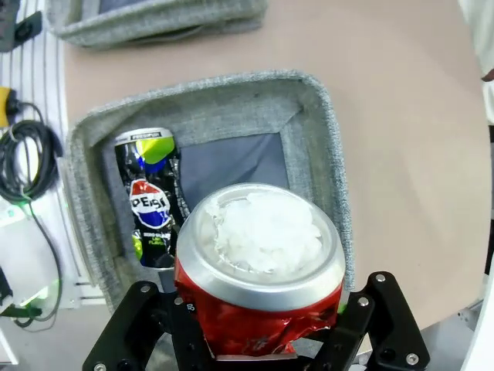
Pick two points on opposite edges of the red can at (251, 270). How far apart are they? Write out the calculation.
Physical size ≈ 6.3 cm
Edges: (188, 305), (333, 226)
Apparent size = √((333 - 188)² + (305 - 226)²) = 165 px
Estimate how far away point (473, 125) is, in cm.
31.6
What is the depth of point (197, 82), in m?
0.195
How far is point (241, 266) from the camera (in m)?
0.092
